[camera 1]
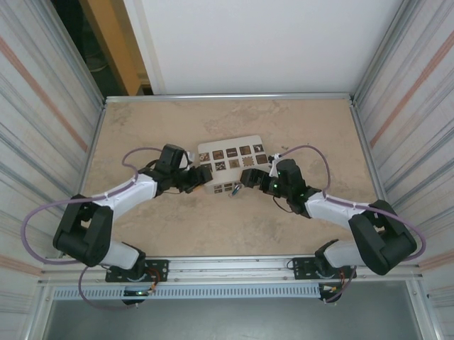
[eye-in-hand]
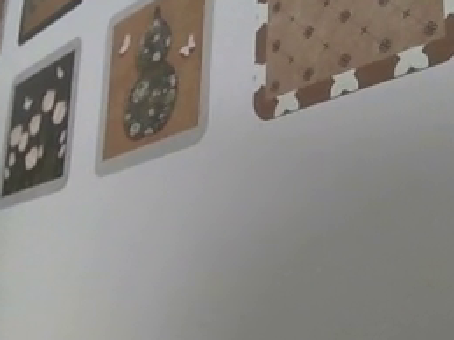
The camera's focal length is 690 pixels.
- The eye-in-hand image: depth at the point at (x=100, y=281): 140 mm
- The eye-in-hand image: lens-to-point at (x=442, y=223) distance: 86 mm
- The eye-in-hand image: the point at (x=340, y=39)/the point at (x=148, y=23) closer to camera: the point at (x=340, y=39)
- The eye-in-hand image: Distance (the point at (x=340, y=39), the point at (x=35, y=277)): 94 mm
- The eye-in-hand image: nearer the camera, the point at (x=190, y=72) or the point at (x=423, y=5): the point at (x=423, y=5)
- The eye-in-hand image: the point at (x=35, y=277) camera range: 161 mm
